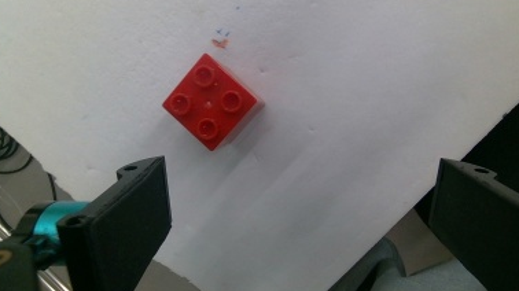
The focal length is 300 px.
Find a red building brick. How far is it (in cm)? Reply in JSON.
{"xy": [212, 100], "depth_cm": 12.8}
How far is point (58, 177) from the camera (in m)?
0.173
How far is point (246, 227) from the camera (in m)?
0.165
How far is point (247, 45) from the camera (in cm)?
15.6
